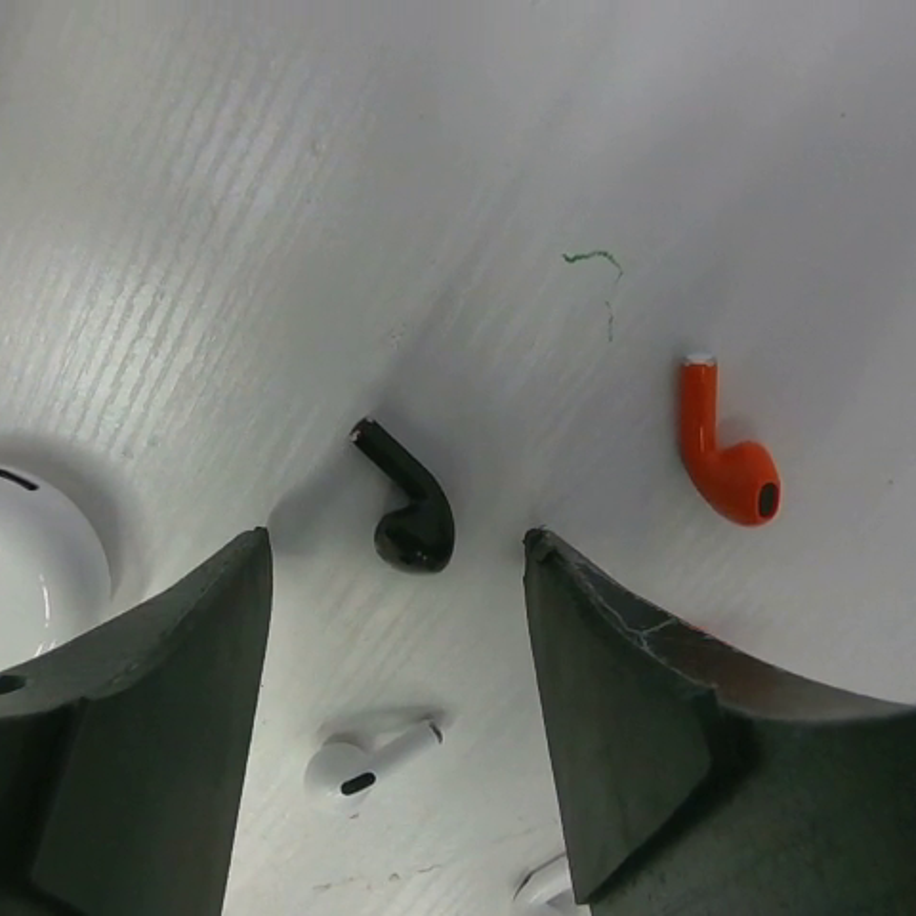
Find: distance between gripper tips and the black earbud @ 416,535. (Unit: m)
0.008
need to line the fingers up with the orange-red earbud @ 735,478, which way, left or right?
right
